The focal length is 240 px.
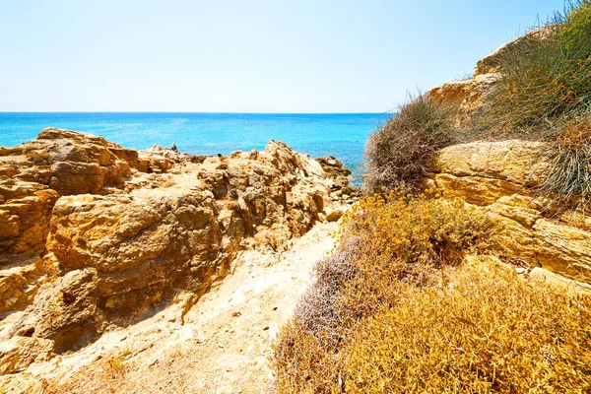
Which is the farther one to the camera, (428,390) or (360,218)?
(360,218)

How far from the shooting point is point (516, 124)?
14.2ft

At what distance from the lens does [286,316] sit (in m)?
3.63

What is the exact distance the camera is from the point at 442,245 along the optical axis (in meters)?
3.75

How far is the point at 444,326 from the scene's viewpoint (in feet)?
6.91

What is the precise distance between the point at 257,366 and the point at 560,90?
245 inches

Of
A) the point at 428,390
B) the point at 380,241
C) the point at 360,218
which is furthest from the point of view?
the point at 360,218

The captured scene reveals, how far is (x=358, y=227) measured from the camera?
4516 mm

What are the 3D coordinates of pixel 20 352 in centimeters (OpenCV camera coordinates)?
(-366, 206, 312)

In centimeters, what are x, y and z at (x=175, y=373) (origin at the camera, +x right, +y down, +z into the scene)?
(-153, 226, 301)

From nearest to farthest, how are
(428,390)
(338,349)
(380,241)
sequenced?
(428,390), (338,349), (380,241)

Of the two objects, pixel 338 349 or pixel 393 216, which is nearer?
pixel 338 349

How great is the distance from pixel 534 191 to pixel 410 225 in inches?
67.9

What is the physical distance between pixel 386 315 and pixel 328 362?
2.53ft

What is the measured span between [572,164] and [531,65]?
2749mm

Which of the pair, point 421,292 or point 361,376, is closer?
point 361,376

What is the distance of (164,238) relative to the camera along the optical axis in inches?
179

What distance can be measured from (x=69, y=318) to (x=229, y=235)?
9.88ft

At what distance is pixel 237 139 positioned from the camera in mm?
36656

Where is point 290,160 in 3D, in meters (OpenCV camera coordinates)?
(-0.24, -1.67, 10.63)

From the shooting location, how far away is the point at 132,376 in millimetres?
3010

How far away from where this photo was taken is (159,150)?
12.0 meters

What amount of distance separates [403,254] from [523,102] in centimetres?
384
